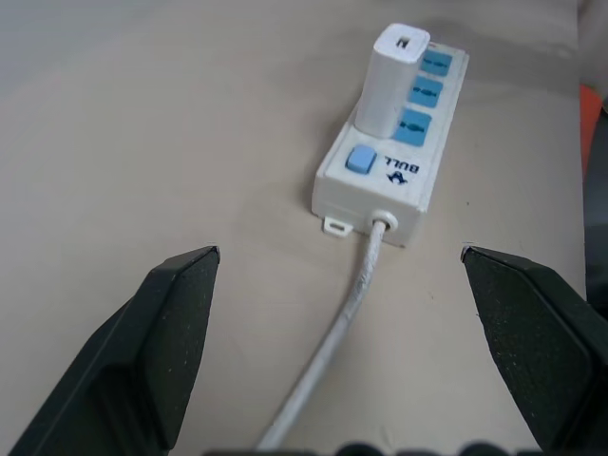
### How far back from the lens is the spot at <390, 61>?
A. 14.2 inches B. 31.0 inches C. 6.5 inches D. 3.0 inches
C

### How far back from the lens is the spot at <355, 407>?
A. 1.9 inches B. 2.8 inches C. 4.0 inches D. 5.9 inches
D

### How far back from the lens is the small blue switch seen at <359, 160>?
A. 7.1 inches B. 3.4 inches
A

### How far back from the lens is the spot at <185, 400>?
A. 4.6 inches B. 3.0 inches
B

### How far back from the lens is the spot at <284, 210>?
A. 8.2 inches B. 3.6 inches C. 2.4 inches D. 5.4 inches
A

